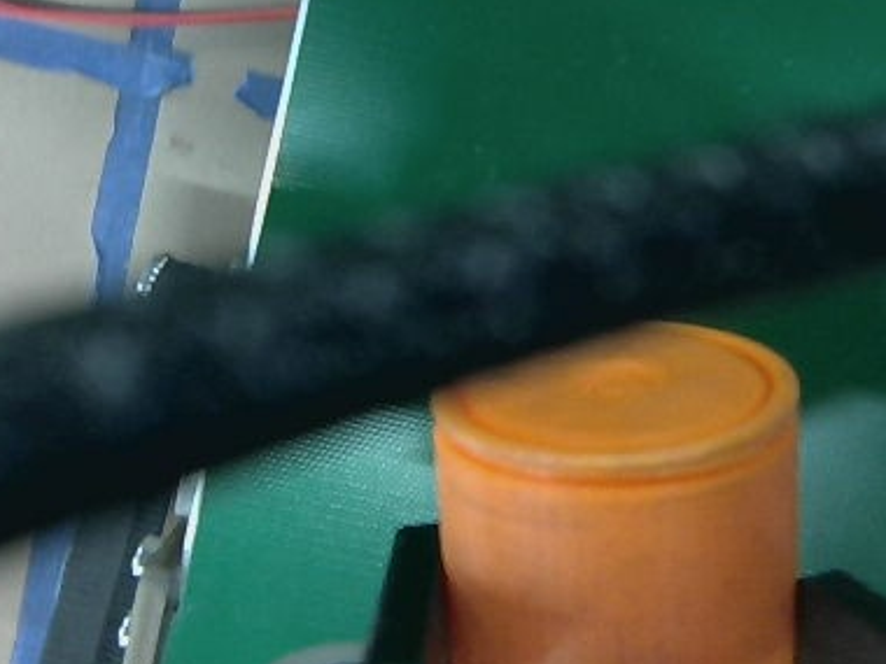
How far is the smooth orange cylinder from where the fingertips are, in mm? around 36 mm
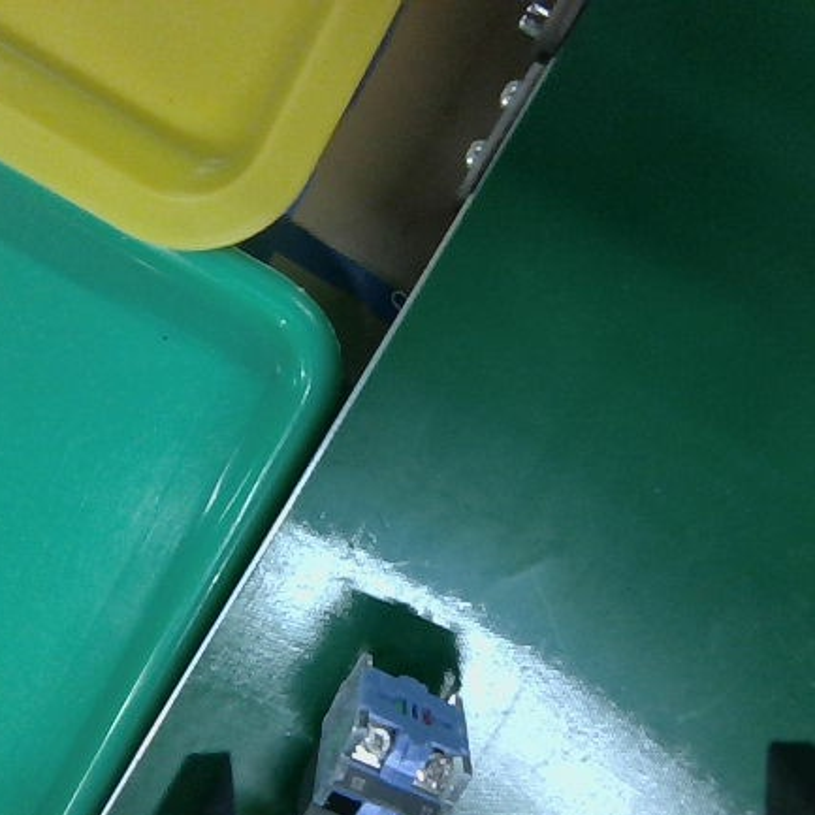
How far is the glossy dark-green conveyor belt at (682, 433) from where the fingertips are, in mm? around 91 mm
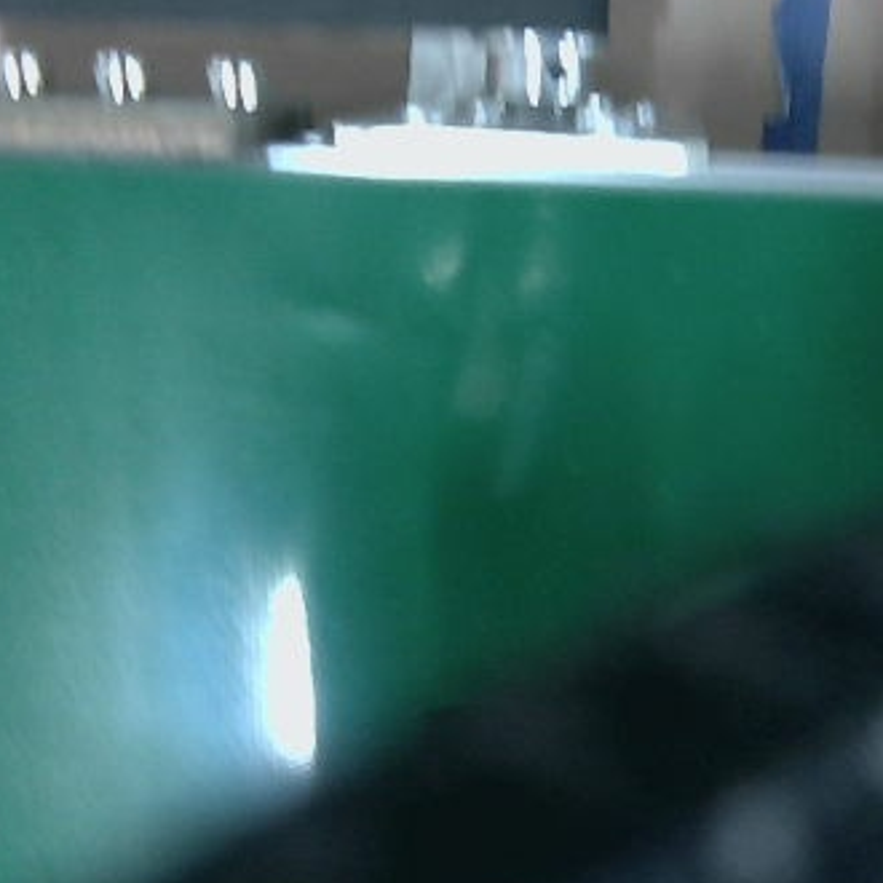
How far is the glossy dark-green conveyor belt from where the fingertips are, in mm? around 81 mm
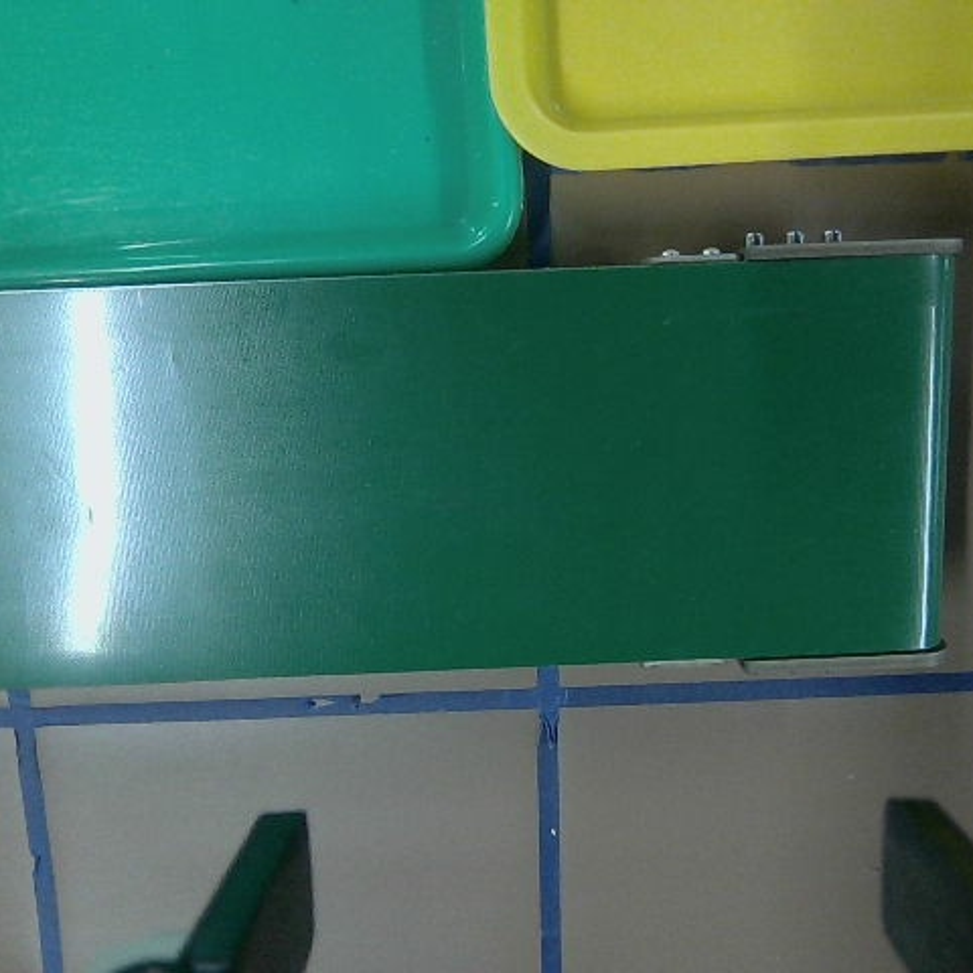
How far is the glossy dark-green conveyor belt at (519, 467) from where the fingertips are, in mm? around 199 mm
